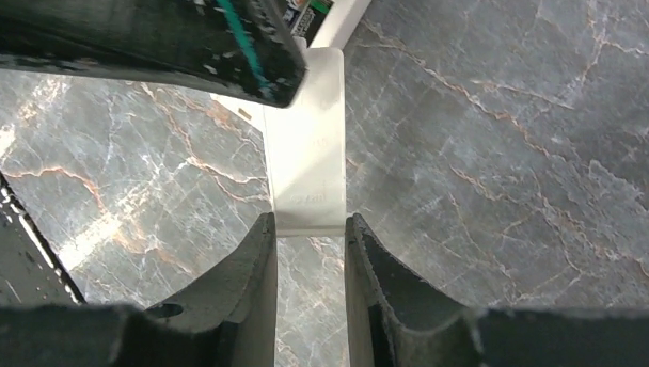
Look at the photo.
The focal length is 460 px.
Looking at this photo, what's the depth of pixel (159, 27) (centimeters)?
9.3 centimeters
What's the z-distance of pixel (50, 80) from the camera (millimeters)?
231 millimeters
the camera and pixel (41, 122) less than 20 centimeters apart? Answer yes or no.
no
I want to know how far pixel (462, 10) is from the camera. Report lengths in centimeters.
16.8 centimeters
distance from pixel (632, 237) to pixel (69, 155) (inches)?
10.1 inches
